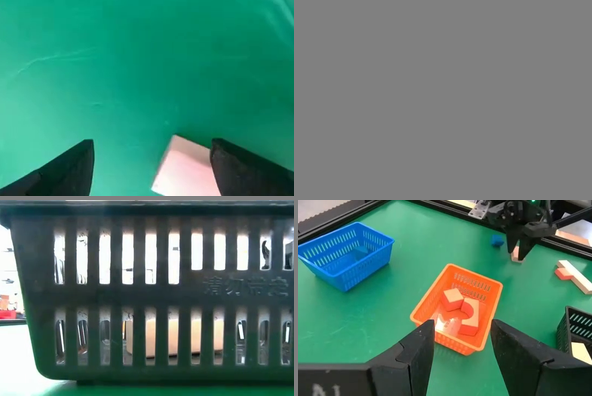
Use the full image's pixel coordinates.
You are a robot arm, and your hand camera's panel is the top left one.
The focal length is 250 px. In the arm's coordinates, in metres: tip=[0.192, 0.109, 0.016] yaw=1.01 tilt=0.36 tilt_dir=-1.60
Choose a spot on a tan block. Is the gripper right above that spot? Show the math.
Tan block: pixel (193, 178)
Going straight down, the gripper lands at: (161, 121)
Gap right in the picture ≈ 0.021 m
Gap up in the picture ≈ -0.020 m
Picture right, in the arm's axes = (cos(yaw), sin(yaw)) = (cos(1.01), sin(1.01)) = (0.532, 0.847)
Picture up, in the arm's axes = (-sin(yaw), cos(yaw)) = (-0.847, 0.532)
Move = gap right * picture right + gap up * picture up = 0.021 * (0.532, 0.847) + (-0.020) * (-0.847, 0.532) = (0.028, 0.007) m
Target = tip + move = (0.192, 0.109) + (0.028, 0.007) = (0.220, 0.116) m
Distance to move = sqrt(0.028^2 + 0.007^2) = 0.029 m
Lined up (within 0.02 m)? 0.029 >= 0.02, so no
